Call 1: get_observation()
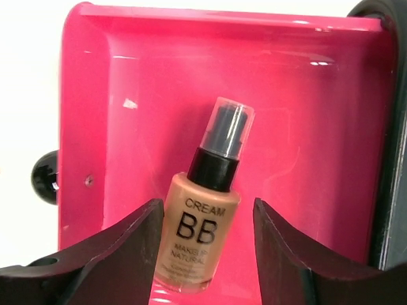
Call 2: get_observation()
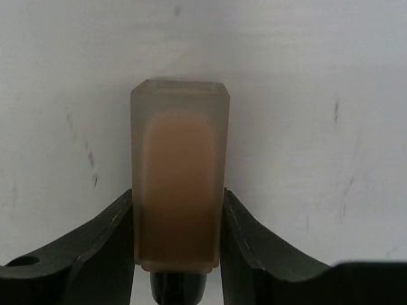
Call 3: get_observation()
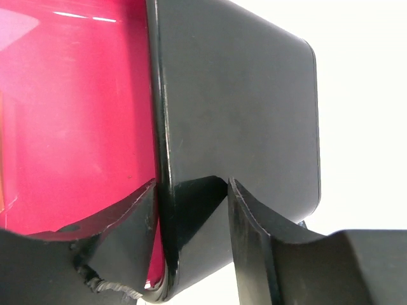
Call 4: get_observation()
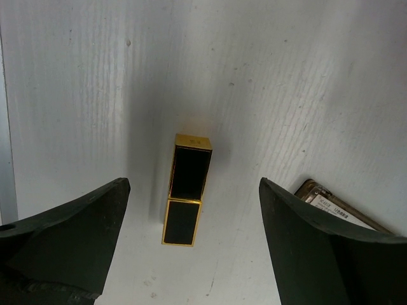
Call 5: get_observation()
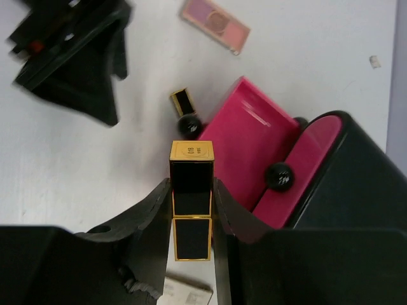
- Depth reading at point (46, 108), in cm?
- 30.6 centimetres
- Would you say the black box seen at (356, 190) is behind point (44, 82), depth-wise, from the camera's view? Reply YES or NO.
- YES
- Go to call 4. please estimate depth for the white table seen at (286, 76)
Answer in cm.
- 15.7 centimetres
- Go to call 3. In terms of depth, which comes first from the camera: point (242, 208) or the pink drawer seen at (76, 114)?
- point (242, 208)
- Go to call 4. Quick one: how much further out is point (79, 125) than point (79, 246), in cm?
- 6.7 centimetres
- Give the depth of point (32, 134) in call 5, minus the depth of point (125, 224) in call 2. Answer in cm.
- 19.2 centimetres
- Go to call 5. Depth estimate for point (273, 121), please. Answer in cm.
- 29.3 centimetres
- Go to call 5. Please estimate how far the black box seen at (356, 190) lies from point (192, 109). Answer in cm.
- 21.8 centimetres
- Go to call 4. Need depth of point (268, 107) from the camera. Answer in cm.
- 16.4 centimetres
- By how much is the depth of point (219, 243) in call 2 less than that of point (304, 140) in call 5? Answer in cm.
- 13.3 centimetres
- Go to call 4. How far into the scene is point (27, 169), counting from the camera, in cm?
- 16.7 centimetres
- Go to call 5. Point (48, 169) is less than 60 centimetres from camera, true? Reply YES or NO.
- YES
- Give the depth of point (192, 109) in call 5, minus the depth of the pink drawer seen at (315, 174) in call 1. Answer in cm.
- 18.3 centimetres
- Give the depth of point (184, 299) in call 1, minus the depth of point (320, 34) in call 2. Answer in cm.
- 4.8 centimetres
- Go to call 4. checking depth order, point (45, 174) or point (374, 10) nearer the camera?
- point (374, 10)
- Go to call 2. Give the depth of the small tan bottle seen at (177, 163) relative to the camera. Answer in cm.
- 11.6 centimetres
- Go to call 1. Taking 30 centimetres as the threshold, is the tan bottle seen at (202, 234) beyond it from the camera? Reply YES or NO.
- NO
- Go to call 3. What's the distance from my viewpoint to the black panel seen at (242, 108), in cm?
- 15.8 centimetres
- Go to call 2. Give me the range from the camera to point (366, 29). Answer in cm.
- 13.5 centimetres
